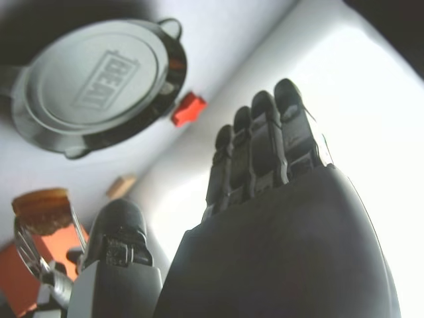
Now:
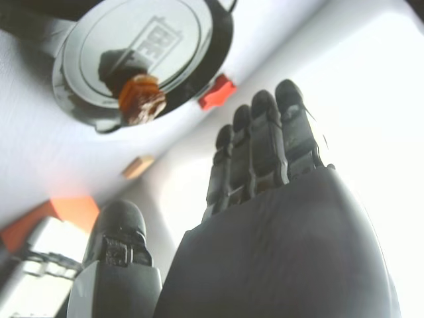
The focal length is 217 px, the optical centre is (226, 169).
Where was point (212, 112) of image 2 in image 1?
[187, 128]
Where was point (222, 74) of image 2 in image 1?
[190, 93]
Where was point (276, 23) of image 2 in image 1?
[234, 42]
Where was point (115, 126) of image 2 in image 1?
[86, 151]
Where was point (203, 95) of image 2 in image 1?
[173, 113]
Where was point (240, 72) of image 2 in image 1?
[208, 89]
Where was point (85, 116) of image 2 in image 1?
[52, 144]
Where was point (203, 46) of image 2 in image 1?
[162, 70]
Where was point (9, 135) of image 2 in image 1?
out of view
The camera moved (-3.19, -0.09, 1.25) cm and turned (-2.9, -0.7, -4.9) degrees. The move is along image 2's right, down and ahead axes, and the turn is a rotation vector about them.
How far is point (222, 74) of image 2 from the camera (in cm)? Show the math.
Match in image 1: (190, 93)
Lens distortion: small
With the camera's turn undone = (190, 93) rotated by (2.9, 0.7, 4.9) degrees = (199, 78)
Shift in x = 199 - 222 = -23 px
Pixels from centre = 199 - 226 = -27 px
Depth = (focal length * move right - pixels from centre * move ahead) / shift = (217 * (-3.19) - (-27) * 1.25) / (-23) = (-692.23 - (-33.75)) / (-23) = -658.48 / (-23) = 28.6 cm
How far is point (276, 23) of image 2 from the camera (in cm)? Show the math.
Match in image 1: (234, 42)
Lens distortion: small
With the camera's turn undone = (234, 42) rotated by (2.9, 0.7, 4.9) degrees = (249, 28)
Shift in x = 249 - 276 = -27 px
Pixels from centre = 249 - 226 = 23 px
Depth = (focal length * move right - pixels from centre * move ahead) / shift = (217 * (-3.19) - 23 * 1.25) / (-27) = (-692.23 - 28.75) / (-27) = -720.98 / (-27) = 26.7 cm
